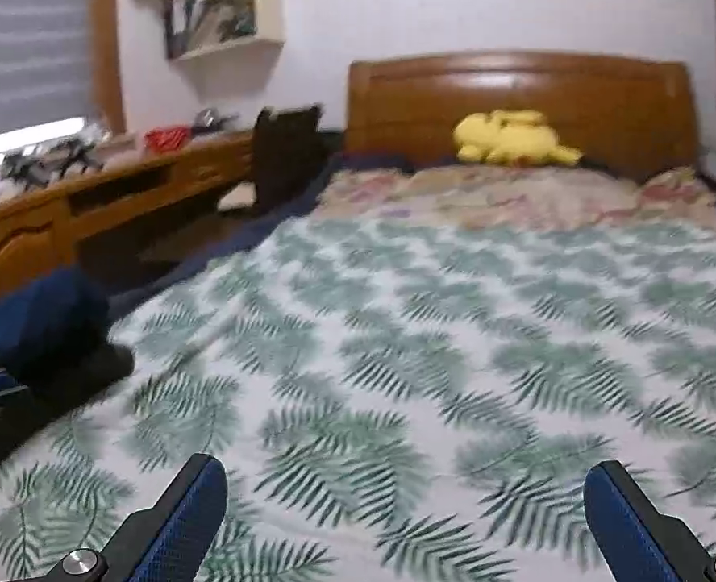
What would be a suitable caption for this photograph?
A bedroom with a neatly spread bed beside a wooden desk, seen from between two gripper fingers.
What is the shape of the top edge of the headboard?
The top edge of the headboard forms a gentle upward curve.
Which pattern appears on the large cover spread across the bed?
The cover bears a pattern of green, palm-like leaves on a white background.
Please estimate how far the surface at (x=141, y=219) lies from the long wooden desk at (x=40, y=218). (in metres)
roughly 0.50 m
I'm trying to figure out if the long wooden desk at (x=40, y=218) or the surface at (x=598, y=274) is closer to the camera. Which?
the surface at (x=598, y=274)
